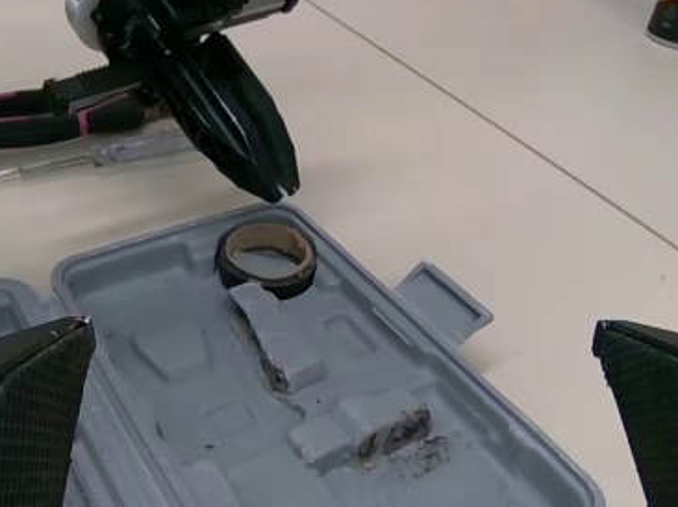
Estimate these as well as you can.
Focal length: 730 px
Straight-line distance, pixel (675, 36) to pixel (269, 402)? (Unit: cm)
52.6 cm
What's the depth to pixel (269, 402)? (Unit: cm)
25.8 cm
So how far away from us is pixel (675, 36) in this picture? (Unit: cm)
61.9 cm
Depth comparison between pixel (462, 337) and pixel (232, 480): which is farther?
pixel (462, 337)
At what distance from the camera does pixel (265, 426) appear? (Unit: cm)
24.9 cm
